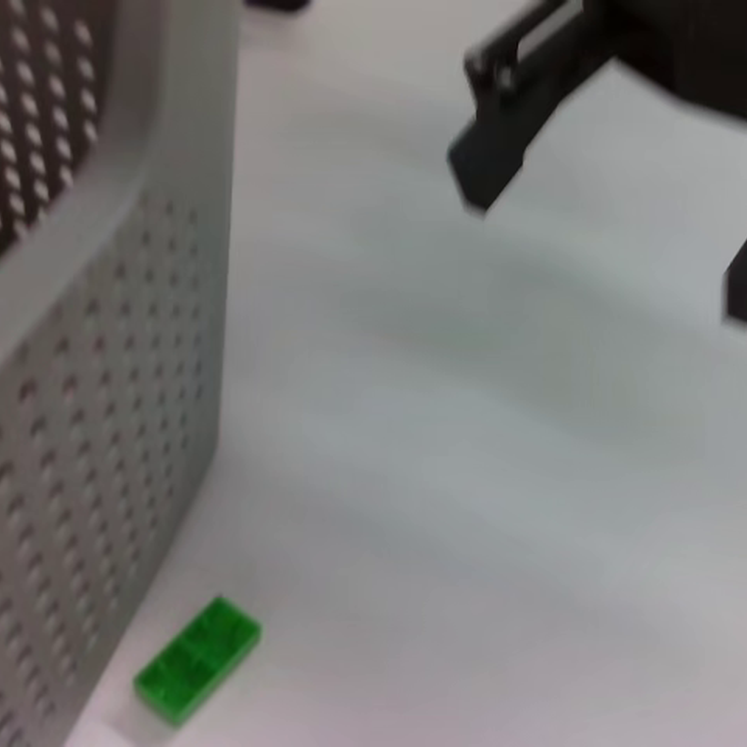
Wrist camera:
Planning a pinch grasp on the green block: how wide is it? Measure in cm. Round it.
2 centimetres
